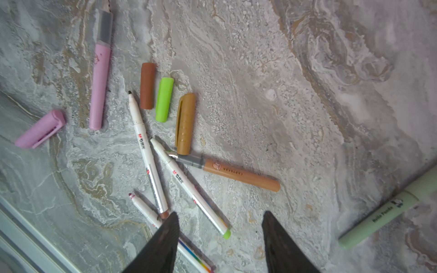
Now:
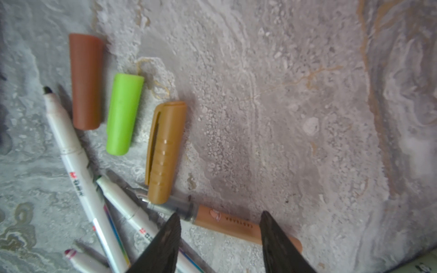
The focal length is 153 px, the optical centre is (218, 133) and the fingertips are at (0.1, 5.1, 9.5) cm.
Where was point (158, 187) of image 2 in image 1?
[182, 143]
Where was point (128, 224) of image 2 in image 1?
[166, 167]
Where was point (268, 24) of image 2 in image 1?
[233, 44]
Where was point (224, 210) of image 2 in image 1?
[225, 160]
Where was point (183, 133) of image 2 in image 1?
[195, 108]
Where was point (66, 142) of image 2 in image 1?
[136, 118]
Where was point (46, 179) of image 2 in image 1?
[122, 146]
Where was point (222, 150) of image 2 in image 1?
[219, 116]
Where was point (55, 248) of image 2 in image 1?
[122, 196]
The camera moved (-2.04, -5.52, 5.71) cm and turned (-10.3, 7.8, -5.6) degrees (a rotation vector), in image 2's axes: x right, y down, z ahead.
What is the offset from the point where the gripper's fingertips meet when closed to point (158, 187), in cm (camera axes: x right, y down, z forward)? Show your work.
In image 1: (182, 143)
Lens distortion: small
Corrected for the turn = (182, 143) rotated by (10.3, -7.8, 5.6) degrees = (159, 110)
Parallax in y = 110 - 187 = -77 px
Pixels from centre = 110 - 133 = -23 px
Depth = (focal length × move down - pixels from centre × move ahead) / parallax = (153 × (-5.52) - (-23) × 5.71) / (-77) = (-844.56 - (-131.33)) / (-77) = -713.23 / (-77) = 9.3 cm
Right of the camera ≈ -3.6 cm
Down from the camera ≈ 3.0 cm
From the fingertips = (right, down, depth) - fingertips = (-3.6, 3.0, 9.3) - (0.1, 5.1, 9.5) = (-3.7, -2.1, -0.2) cm
Between the fingers? no
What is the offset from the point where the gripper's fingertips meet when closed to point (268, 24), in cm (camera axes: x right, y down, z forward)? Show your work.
In image 1: (233, 44)
Lens distortion: small
Corrected for the turn = (233, 44) rotated by (10.3, -7.8, 5.6) degrees = (224, 5)
Parallax in x = 224 - 268 = -44 px
Pixels from centre = 224 - 218 = 6 px
Depth = (focal length × move right - pixels from centre × move ahead) / parallax = (153 × (-2.04) - 6 × 5.71) / (-44) = (-312.12 - 34.26) / (-44) = -346.38 / (-44) = 7.9 cm
Right of the camera ≈ 2.6 cm
Down from the camera ≈ -5.2 cm
From the fingertips = (right, down, depth) - fingertips = (2.6, -5.2, 7.9) - (0.1, 5.1, 9.5) = (2.5, -10.3, -1.6) cm
Between the fingers? no
